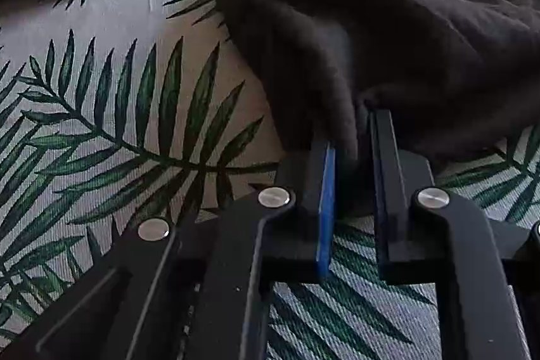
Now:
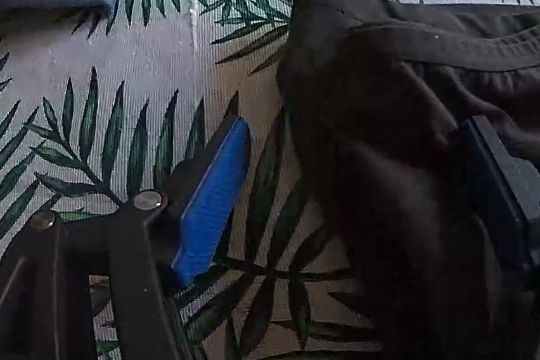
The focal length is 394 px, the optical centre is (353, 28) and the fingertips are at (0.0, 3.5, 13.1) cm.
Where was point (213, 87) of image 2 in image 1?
[163, 35]
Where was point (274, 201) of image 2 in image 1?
[207, 113]
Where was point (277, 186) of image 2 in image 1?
[210, 102]
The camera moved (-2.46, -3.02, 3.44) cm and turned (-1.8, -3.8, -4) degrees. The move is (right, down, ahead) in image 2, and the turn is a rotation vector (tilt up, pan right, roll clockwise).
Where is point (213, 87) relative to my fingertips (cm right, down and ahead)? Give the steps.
In image 1: (163, 35)
Lens distortion: significant, but it mostly cancels in the depth
Corrected for the turn = (163, 35) rotated by (1.8, 3.8, 4) degrees = (195, 11)
Disparity in y = 11 - 87 = -76 px
Pixels from centre = 11 - 28 = -17 px
Depth = (focal length * move down - pixels from centre * move ahead) / disparity = (394 * (-3.02) - (-17) * 3.44) / (-76) = (-1189.88 - (-58.48)) / (-76) = -1131.4 / (-76) = 14.9 cm
Right of the camera: about -5.6 cm
Down from the camera: about 2.4 cm
Offset = (right, down, depth) - fingertips = (-5.6, 2.4, 14.9) - (0.0, 3.5, 13.1) = (-5.6, -1.1, 1.8) cm
If I closed now, would that point be between the fingertips? no
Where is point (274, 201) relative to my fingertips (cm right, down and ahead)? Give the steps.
In image 1: (207, 113)
Lens distortion: too large to triangulate
Depth: about 11.5 cm
Right of the camera: about -2.5 cm
Down from the camera: about 5.5 cm
Offset = (right, down, depth) - fingertips = (-2.5, 5.5, 11.5) - (0.0, 3.5, 13.1) = (-2.5, 2.0, -1.6) cm
If I closed now, would that point be between the fingertips? maybe
